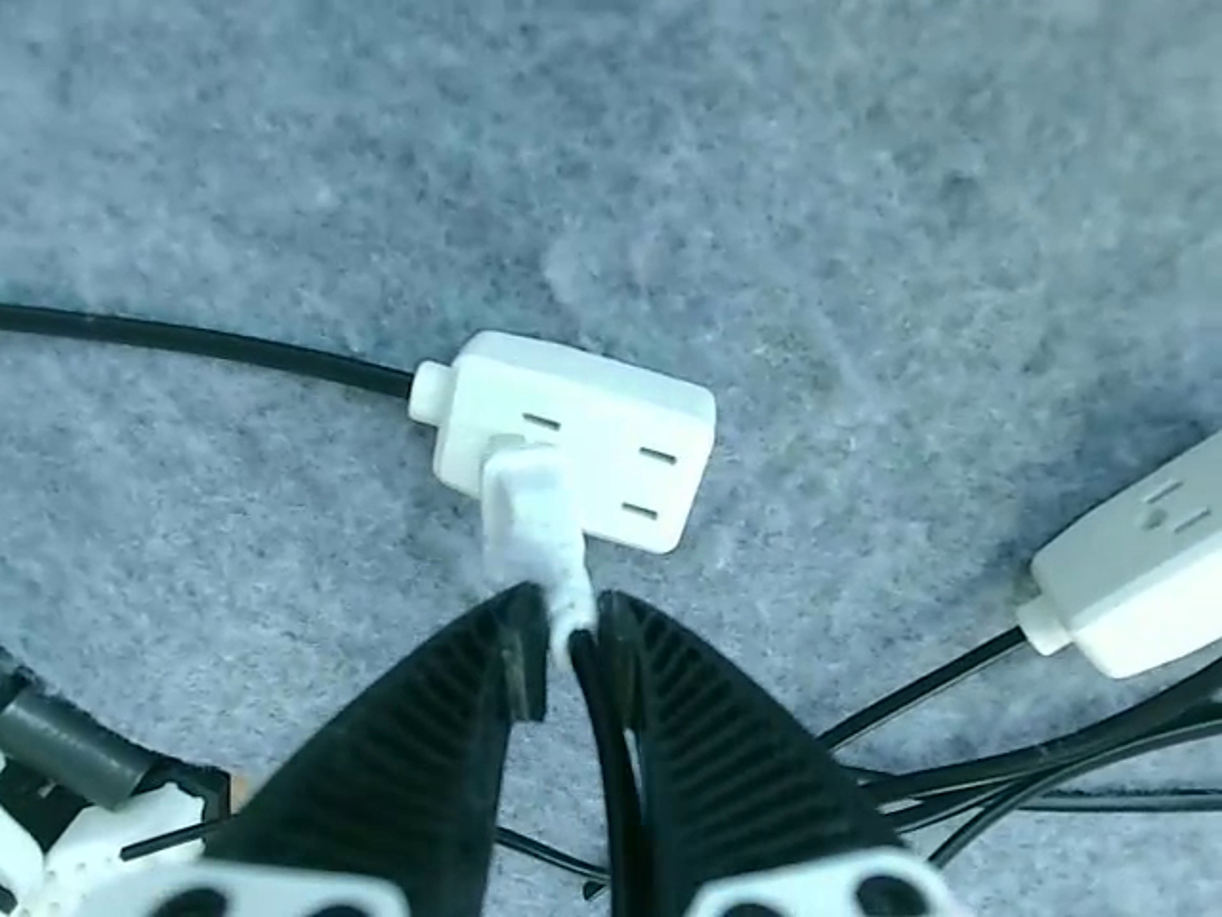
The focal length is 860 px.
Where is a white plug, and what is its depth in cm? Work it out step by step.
Location: (631, 428)
Endpoints: (413, 392), (700, 476)
Size in pixels = sqrt((700 - 413)^2 + (476 - 392)^2) = 299 px
Physical size ≈ 5.8 cm
Distance = focal length * physical size / size in pixels = 860 * 5.8 / 299 = 16.7 cm
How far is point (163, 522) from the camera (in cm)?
18.5
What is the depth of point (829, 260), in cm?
16.2
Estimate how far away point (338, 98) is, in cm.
15.2
